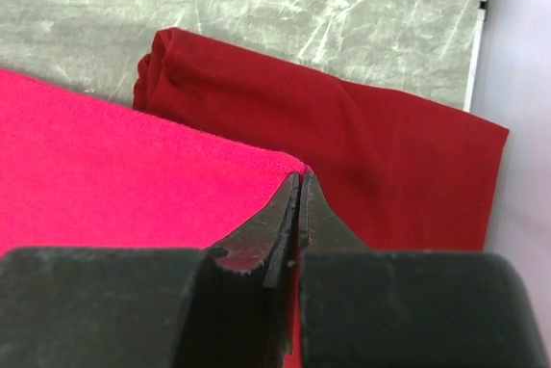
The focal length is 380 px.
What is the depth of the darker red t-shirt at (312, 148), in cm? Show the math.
Real span ≈ 27.3 cm
Opposite edges: (134, 98), (492, 199)
Span in pixels = √((492 − 134)² + (199 − 98)²) = 372 px
Distance from the camera = focal length × real span / span in pixels = 380 × 27.3 / 372 = 27.9 cm
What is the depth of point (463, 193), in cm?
28.6
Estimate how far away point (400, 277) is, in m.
0.032
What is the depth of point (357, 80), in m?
0.303
